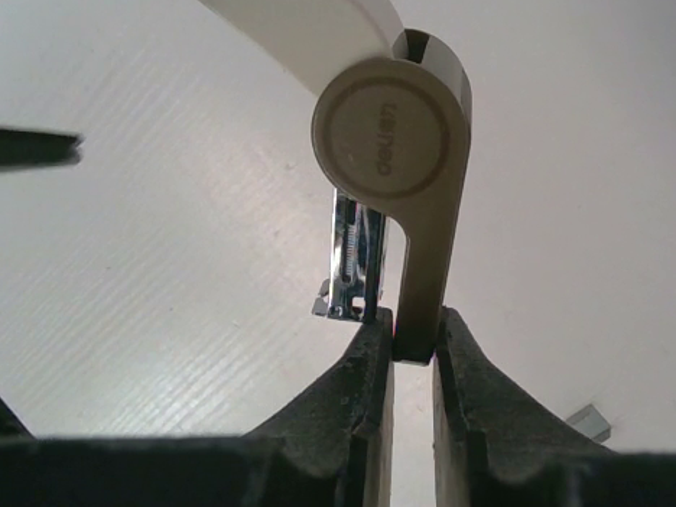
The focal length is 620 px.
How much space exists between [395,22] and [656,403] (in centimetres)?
19.0

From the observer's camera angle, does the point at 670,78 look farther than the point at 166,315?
No

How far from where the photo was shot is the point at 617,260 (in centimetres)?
21.4

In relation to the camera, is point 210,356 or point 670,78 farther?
point 210,356

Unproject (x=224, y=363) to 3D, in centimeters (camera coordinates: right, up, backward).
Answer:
(-5.2, -5.1, -30.1)

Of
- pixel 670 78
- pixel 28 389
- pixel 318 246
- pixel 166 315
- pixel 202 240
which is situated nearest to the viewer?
pixel 670 78

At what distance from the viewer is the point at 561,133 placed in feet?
0.692

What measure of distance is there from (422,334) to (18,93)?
10.34 inches

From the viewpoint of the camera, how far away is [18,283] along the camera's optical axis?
0.340m

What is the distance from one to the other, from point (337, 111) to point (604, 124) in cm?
14.2

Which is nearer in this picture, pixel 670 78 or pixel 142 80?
pixel 670 78

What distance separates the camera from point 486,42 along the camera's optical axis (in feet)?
0.700

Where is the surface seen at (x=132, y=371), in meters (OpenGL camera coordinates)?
(-0.101, -0.059, -0.326)

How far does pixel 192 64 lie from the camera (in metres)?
0.264

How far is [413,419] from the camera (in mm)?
268

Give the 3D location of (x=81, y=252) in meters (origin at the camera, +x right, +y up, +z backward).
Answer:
(-0.122, 0.001, -0.317)

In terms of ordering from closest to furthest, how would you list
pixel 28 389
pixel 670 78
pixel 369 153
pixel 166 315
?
pixel 369 153
pixel 670 78
pixel 166 315
pixel 28 389

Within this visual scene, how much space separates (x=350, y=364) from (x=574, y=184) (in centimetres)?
14.3

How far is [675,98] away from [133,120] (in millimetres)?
219

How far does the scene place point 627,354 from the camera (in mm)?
222

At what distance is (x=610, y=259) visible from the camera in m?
0.216

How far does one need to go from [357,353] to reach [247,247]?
0.174m

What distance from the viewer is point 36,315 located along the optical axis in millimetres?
342
